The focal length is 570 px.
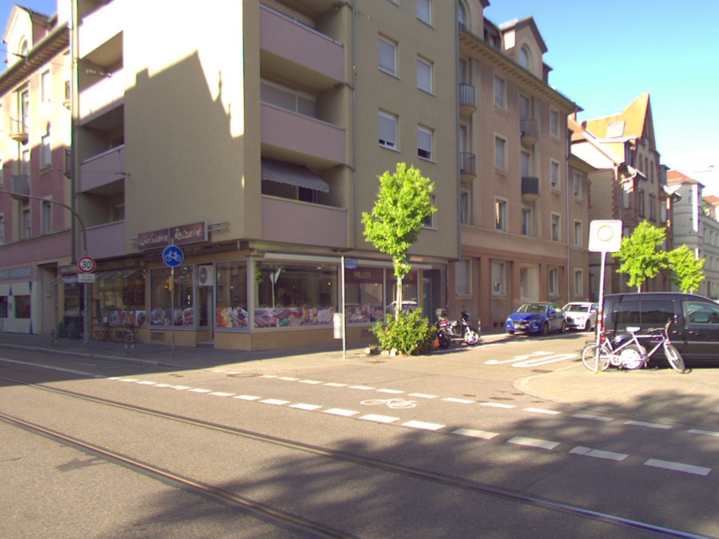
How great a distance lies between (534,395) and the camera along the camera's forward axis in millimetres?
9321

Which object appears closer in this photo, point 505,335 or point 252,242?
point 252,242

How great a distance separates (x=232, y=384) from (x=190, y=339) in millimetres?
9385

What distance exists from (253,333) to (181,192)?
521 centimetres

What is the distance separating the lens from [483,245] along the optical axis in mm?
28057

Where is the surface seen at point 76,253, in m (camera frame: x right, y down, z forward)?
(-11.94, -0.64, 24.22)

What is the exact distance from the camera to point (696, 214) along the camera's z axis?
196ft

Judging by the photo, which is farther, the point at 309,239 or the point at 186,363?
the point at 309,239

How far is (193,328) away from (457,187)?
497 inches

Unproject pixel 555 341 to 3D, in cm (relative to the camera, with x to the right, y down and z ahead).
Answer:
(769, 275, 2193)

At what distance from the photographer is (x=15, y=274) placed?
31570 mm

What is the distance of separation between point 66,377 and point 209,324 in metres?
7.35

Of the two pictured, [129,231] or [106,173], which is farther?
[106,173]

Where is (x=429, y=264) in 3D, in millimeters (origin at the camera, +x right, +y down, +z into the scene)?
(3044, -188, 24352)

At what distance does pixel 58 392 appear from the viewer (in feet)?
33.1

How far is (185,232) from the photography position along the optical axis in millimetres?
18103

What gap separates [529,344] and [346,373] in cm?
1071

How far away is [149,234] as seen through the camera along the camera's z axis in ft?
64.2

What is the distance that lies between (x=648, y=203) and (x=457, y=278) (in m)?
32.8

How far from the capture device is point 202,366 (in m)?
14.7

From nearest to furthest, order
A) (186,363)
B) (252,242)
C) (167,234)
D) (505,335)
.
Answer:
(186,363), (252,242), (167,234), (505,335)

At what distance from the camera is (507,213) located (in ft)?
98.5

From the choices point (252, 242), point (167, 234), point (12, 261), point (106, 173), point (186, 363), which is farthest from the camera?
point (12, 261)
